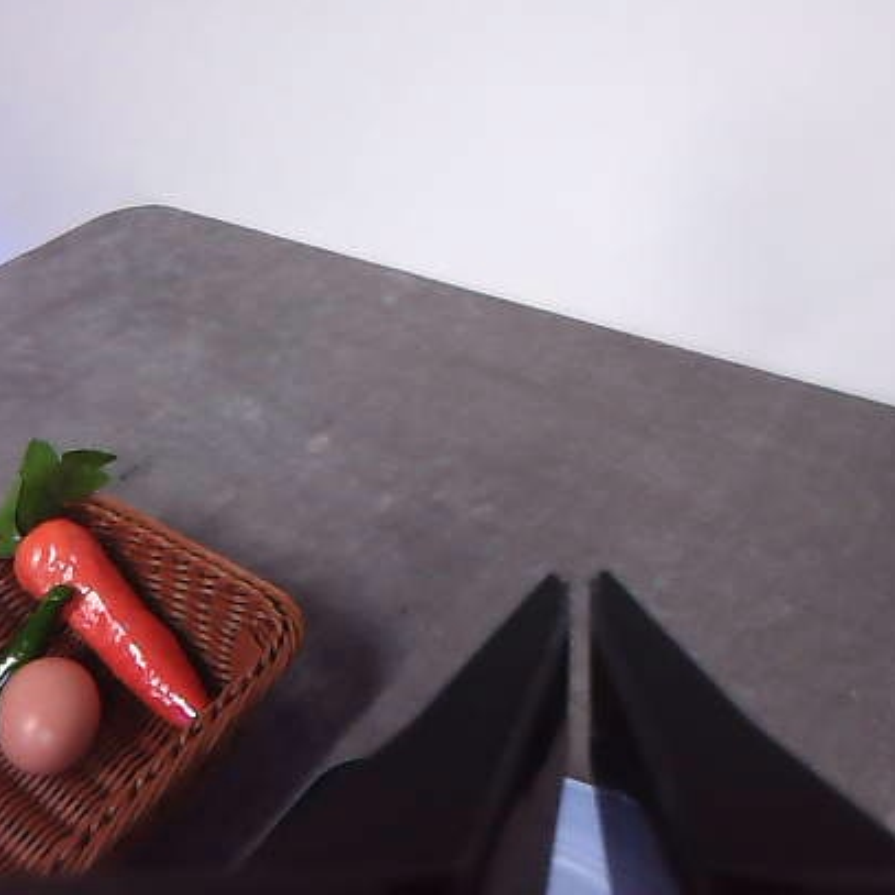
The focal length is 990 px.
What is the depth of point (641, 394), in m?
0.691
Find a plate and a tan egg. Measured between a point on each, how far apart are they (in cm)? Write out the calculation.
Plate: pixel (579, 856), depth: about 41.1 cm
Tan egg: pixel (45, 711), depth: about 43.4 cm
Difference in the image plane: about 23.8 cm
Depth difference = 43.4 - 41.1 = 2.3 cm
Total distance = sqrt(difference in the image plane^2 + depth difference^2) = sqrt(23.8^2 + 2.3^2) = 23.9 cm
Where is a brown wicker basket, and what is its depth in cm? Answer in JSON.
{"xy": [247, 667], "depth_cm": 45.3}
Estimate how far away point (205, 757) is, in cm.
41.8
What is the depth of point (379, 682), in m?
0.508
